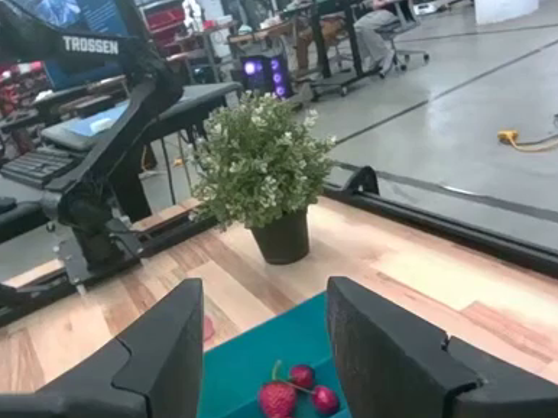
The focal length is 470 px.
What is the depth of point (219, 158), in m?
0.559
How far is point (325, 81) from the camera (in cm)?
522.3
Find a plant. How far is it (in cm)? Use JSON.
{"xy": [263, 159], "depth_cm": 53.7}
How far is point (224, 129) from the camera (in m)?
0.569
